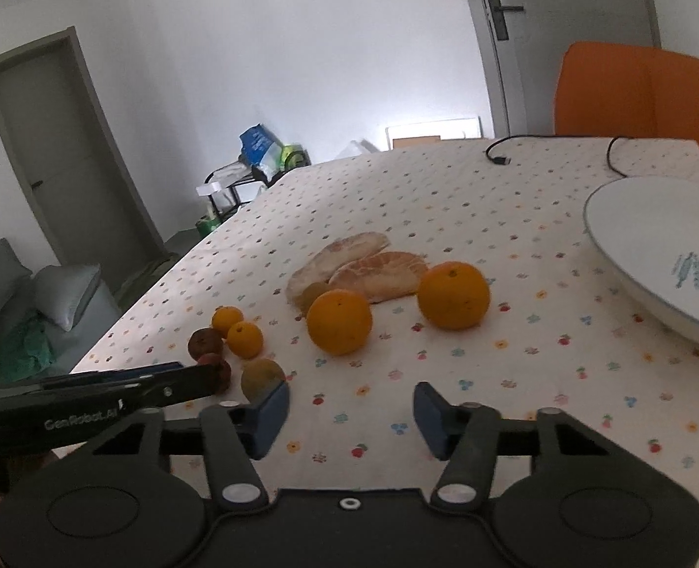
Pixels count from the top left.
### Depth reading at the spot at 93,239? Answer in a sentence.
The distance from the camera to the spot at 93,239 is 2.10 m.

### I'd like the distance from the camera to the spot at 42,259. Answer in a sentence.
The spot at 42,259 has a depth from the camera of 1.71 m.

### What's the camera's distance to the spot at 532,345? Answer in a sentence.
The camera sees the spot at 532,345 at a depth of 0.18 m.

### is the spot at 352,119 behind the spot at 362,9 depth-wise
yes

### Please identify which of the spot at 156,42 and the spot at 485,39 is nearest the camera. Answer in a sentence.
Between the spot at 156,42 and the spot at 485,39, the one closer to the camera is the spot at 485,39.

### how far is the spot at 156,42 from the spot at 42,259 in real life
Answer in a sentence.
Between the spot at 42,259 and the spot at 156,42, the distance is 1.56 m.

### What is the direct line distance between the spot at 362,9 and the spot at 485,39? Answer in a sentence.
Measured in 3D, the distance from the spot at 362,9 to the spot at 485,39 is 0.58 m.

